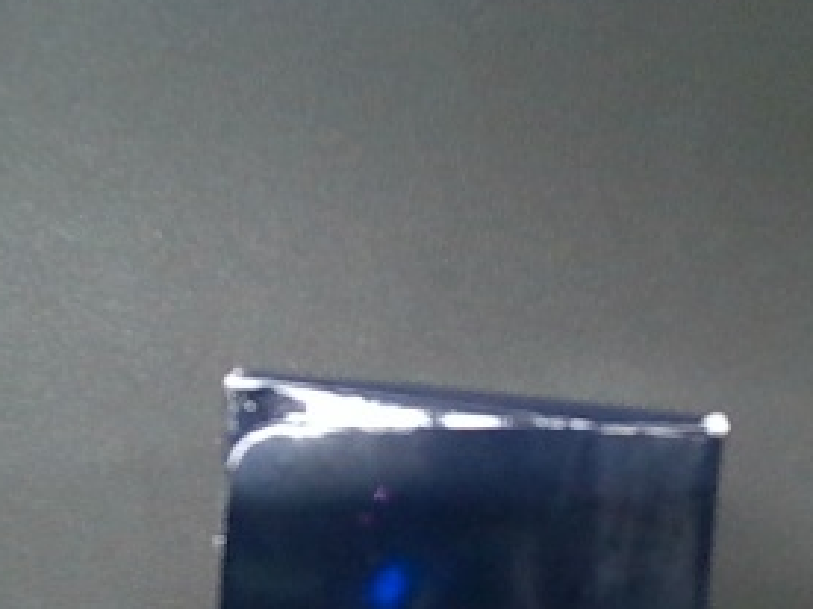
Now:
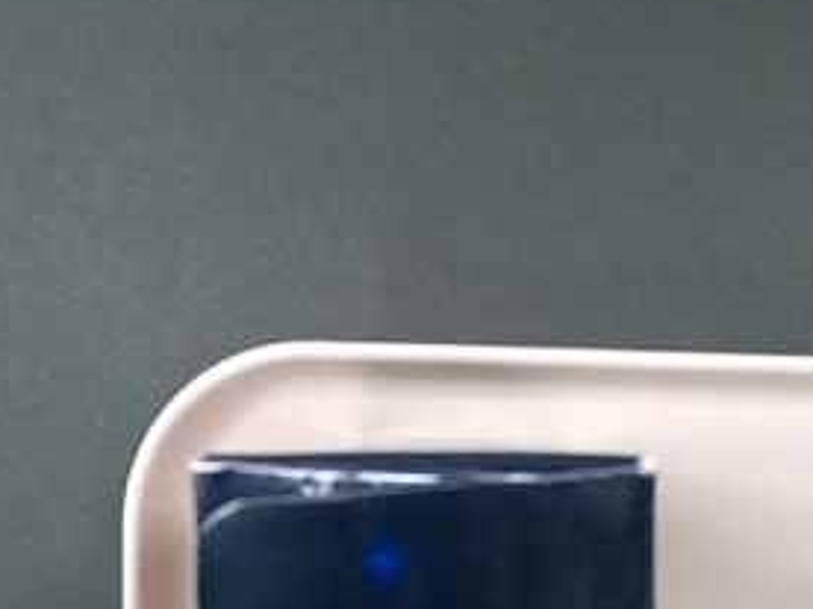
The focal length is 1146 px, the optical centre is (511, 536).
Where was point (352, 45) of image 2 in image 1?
out of view
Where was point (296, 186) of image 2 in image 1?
out of view
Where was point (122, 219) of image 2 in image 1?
out of view
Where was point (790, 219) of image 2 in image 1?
out of view
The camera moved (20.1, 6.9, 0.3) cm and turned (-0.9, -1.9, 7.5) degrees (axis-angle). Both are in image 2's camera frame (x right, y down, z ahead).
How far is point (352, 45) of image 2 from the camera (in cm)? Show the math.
In image 1: out of view, so can't triangulate
Depth ~ 21.7 cm
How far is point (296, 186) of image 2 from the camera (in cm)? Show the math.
In image 1: out of view, so can't triangulate
Depth ~ 21.8 cm
